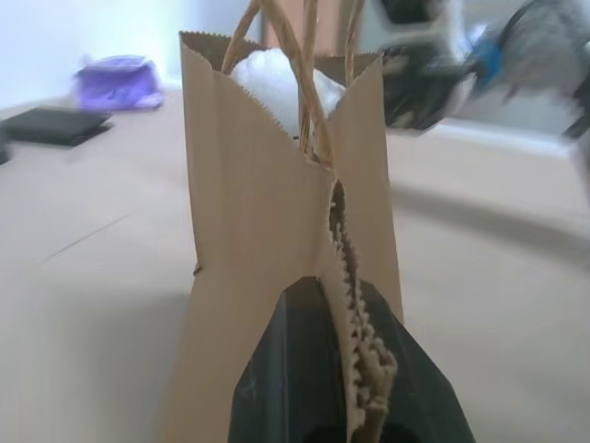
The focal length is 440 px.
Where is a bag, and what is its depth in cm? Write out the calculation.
Position in the image: (119, 83)
Opposite edges: (76, 86), (158, 80)
Apparent span = √((158 − 76)² + (86 − 80)²) = 82 px
Physical span ≈ 11.8 cm
Distance = focal length × physical span ÷ apparent span = 440 × 11.8 ÷ 82 = 63.3 cm
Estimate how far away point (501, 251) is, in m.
0.356
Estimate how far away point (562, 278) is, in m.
0.328
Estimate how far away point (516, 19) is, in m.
0.328
